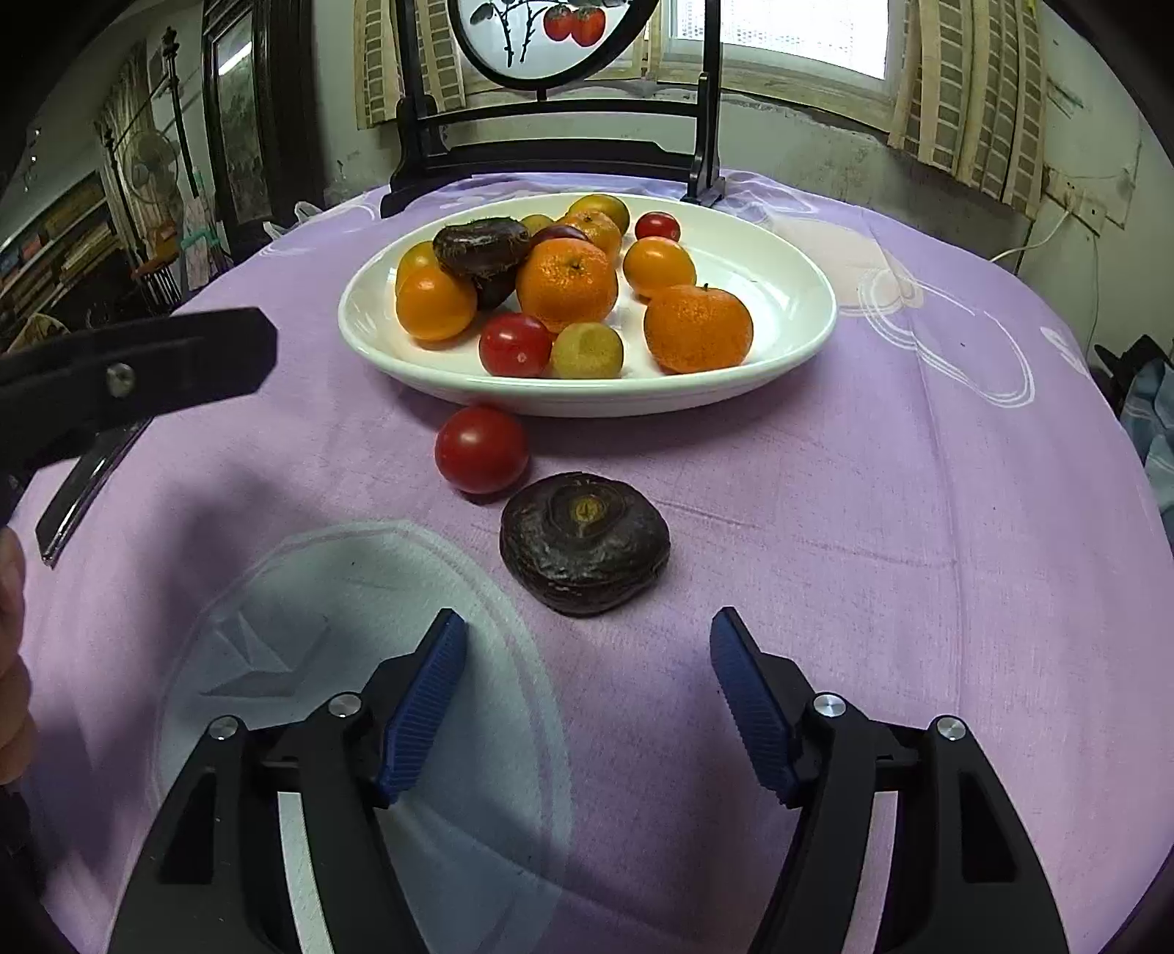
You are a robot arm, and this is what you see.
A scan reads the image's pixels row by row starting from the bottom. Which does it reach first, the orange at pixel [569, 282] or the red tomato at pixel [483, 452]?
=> the red tomato
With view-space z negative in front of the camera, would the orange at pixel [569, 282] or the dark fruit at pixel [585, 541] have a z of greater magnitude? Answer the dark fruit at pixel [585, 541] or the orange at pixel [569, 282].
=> the orange
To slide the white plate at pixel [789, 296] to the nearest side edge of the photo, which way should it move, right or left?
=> right
